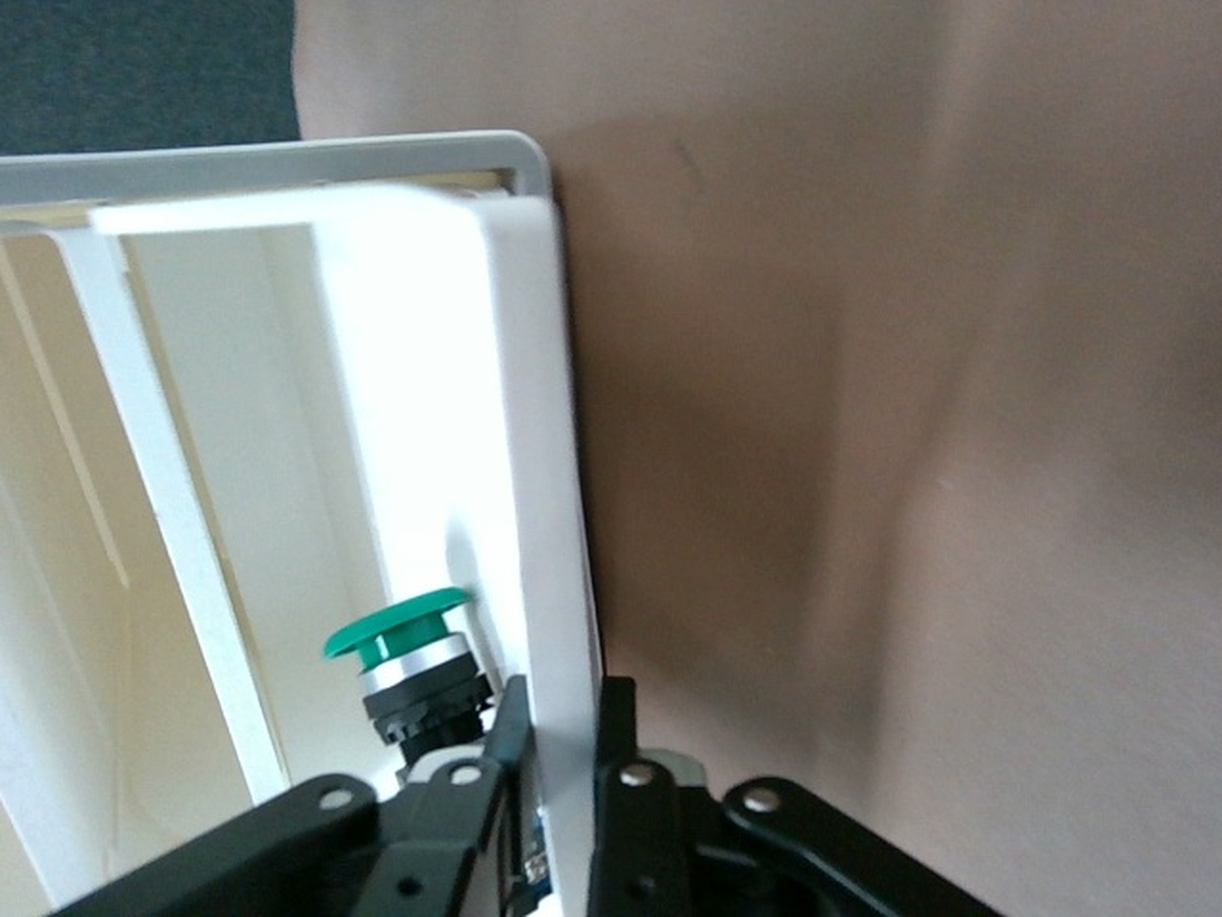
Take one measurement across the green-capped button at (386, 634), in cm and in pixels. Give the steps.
Real span: about 4.0 cm
Opposite edges: (330, 658), (471, 598)
Span in the image = sqrt((471 - 330)^2 + (658 - 598)^2) = 153 px
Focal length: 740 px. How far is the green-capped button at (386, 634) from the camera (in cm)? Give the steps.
Distance = focal length * real span / span in the image = 740 * 4.0 / 153 = 19.3 cm
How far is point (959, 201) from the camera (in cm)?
15.3
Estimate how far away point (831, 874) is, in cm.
9.4
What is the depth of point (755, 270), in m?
0.21
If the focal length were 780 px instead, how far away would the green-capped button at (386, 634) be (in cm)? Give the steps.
Distance = focal length * real span / span in the image = 780 * 4.0 / 153 = 20.4 cm
